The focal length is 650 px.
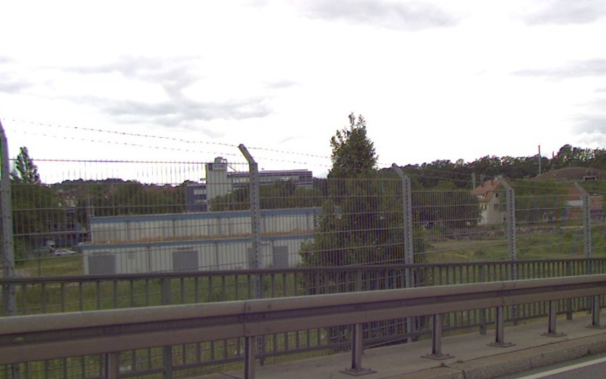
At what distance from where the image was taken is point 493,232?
32.0ft

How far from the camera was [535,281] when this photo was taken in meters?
8.59

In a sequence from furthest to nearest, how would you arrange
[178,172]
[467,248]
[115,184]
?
[467,248] → [178,172] → [115,184]

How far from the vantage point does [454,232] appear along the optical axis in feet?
30.0

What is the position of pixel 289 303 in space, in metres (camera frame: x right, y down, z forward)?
(-0.13, 0.99, 5.84)

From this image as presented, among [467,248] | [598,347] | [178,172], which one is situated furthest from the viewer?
[467,248]

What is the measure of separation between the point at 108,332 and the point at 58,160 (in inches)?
899

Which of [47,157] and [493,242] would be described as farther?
[493,242]

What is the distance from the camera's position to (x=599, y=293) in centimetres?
1141

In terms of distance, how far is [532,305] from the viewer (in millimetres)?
10049

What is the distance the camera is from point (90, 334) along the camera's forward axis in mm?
25914

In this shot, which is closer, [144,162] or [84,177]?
[84,177]

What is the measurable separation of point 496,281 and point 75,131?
16.9 ft

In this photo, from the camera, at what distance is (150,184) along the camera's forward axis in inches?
238

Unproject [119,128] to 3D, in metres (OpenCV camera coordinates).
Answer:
(-1.72, -0.55, 6.15)

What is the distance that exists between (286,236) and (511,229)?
182 inches

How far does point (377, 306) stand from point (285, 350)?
18240 millimetres

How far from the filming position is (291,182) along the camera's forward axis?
7.15m

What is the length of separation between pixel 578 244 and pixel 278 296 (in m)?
7.09

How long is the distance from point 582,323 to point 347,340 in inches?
146

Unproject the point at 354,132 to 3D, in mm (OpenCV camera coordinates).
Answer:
(924, -979, 11713)

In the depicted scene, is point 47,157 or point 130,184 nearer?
point 47,157

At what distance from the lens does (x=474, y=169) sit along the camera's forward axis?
32.4 ft
